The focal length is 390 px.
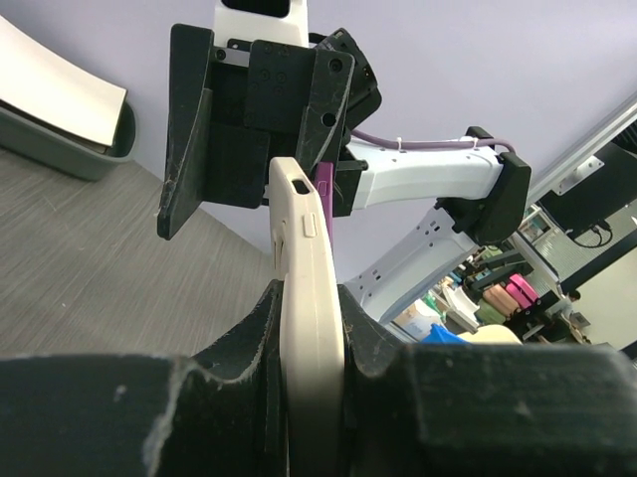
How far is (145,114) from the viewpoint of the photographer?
749 millimetres

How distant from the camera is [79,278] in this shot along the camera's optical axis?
0.464 m

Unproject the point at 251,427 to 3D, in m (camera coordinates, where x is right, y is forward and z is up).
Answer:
(-0.010, 0.056, -0.027)

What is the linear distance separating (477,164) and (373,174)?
0.438 feet

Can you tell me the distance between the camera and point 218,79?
23.9cm

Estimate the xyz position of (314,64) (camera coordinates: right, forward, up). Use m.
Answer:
(-0.003, 0.230, 0.104)

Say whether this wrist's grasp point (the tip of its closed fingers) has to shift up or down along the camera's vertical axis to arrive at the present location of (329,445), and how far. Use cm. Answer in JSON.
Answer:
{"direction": "down", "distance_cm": 2.7}

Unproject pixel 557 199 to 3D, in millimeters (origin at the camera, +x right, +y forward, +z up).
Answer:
(572, 930, 99)

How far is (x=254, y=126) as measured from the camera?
23.8cm

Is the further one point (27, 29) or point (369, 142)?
point (27, 29)

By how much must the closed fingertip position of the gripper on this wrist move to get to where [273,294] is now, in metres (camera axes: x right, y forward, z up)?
(-0.011, -0.025, 0.001)

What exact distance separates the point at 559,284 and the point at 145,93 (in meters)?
1.063

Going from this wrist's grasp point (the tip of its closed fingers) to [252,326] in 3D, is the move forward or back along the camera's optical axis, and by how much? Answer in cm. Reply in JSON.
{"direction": "back", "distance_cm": 5.3}

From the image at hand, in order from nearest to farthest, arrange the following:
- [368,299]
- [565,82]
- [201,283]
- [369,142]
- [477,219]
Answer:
[369,142]
[477,219]
[368,299]
[201,283]
[565,82]

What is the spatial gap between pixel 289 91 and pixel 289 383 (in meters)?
0.192

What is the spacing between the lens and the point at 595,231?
85.8cm

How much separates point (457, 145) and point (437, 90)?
36.7 cm

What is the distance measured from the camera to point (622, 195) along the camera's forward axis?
84.4 centimetres

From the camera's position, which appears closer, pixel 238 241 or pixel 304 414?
pixel 304 414

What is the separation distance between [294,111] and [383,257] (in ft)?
1.169

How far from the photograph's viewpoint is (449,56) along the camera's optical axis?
711mm

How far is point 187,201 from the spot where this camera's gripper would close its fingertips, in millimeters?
91

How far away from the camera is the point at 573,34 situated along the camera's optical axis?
699 millimetres

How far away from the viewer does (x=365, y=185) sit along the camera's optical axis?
0.369m

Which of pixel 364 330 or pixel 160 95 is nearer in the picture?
pixel 364 330

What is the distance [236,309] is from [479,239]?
382 millimetres

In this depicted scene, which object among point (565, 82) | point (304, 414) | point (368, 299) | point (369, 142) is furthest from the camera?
point (565, 82)
